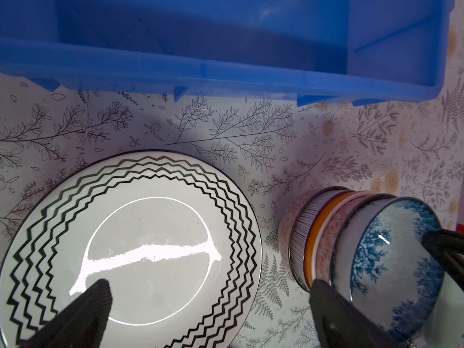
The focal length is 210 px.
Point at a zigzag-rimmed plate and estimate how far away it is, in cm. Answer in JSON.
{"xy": [147, 222], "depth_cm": 19.8}
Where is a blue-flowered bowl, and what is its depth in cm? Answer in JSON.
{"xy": [396, 274], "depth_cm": 20.9}
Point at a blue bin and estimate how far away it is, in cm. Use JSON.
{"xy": [333, 40], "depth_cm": 26.8}
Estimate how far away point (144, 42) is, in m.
0.190
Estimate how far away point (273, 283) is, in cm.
28.2
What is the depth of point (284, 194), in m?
0.272
